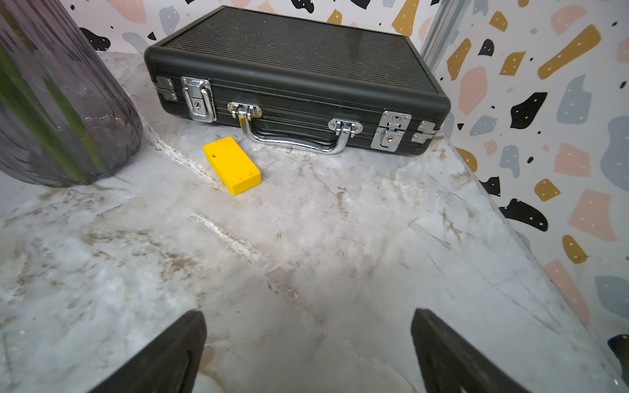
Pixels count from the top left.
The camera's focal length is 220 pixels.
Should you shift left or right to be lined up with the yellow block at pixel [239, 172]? left
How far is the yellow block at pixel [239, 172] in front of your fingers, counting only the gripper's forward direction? approx. 12.4 centimetres
